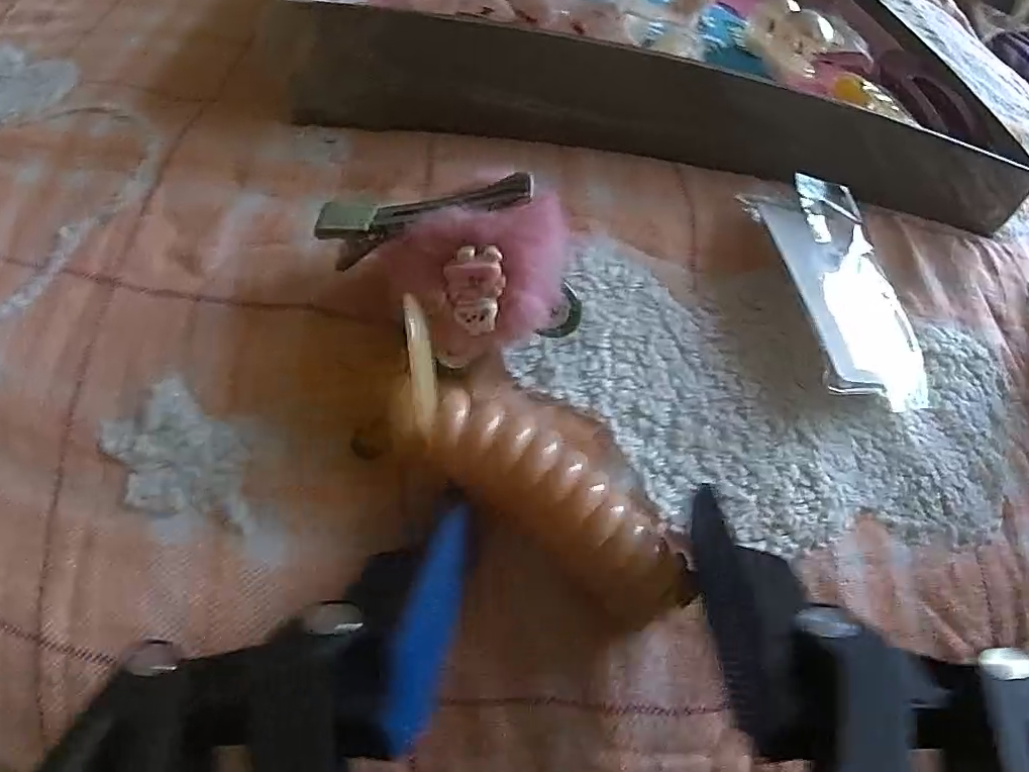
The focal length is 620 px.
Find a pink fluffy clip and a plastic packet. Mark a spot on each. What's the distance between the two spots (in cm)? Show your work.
Pink fluffy clip: pixel (484, 273), depth ≈ 11.3 cm
Plastic packet: pixel (854, 309), depth ≈ 16.4 cm
Gap in the image plane ≈ 9.6 cm
Depth gap = 16.4 − 11.3 = 5.1 cm
Straight-line distance = √(gap in the image plane² + depth gap²) = √(9.6² + 5.1²) = 10.9 cm
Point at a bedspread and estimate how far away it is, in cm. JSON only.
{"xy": [74, 373], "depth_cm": 10.4}
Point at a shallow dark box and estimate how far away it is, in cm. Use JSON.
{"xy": [372, 68], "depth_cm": 15.0}
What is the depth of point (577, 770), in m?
0.098
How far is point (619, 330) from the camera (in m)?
0.151
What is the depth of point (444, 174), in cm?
16.0
